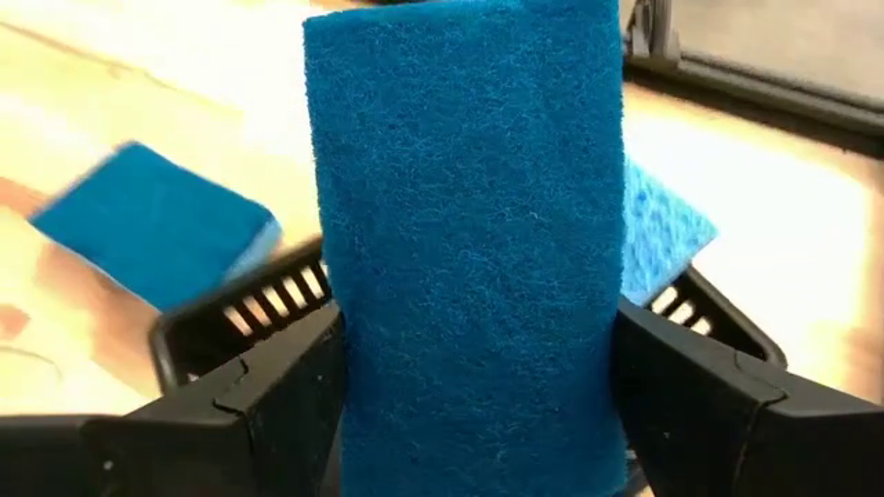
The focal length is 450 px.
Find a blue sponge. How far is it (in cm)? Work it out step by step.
Position in the image: (470, 235)
Edge pixels: (325, 250), (622, 247)
Apparent span = sqrt((622 - 325)^2 + (250 - 247)^2) = 297 px
Physical span ≈ 5.7 cm
Depth = focal length * physical span / apparent span = 450 * 5.7 / 297 = 8.6 cm
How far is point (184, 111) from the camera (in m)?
0.271
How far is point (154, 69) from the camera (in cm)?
29.4
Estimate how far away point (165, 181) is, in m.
0.221
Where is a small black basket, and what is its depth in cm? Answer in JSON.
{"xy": [221, 332], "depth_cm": 15.6}
